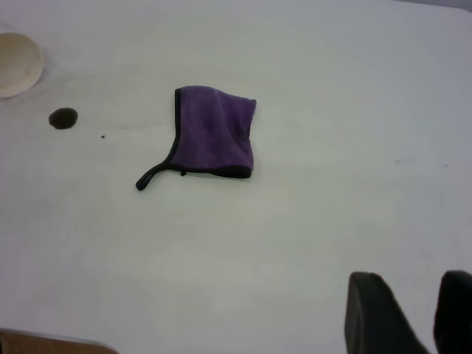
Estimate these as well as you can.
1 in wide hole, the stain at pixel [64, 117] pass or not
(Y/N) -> N
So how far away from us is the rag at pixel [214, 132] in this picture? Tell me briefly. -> Close to 22 in.
